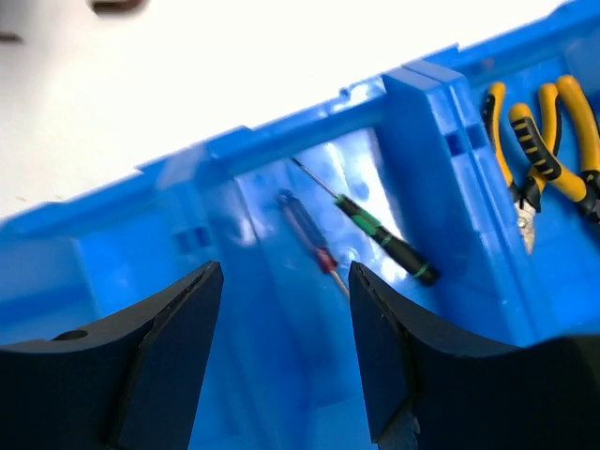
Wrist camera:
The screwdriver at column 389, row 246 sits 28.2 centimeters from the camera.
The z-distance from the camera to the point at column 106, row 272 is 31.3 centimeters.
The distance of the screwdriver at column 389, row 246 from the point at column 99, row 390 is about 24.5 centimeters.
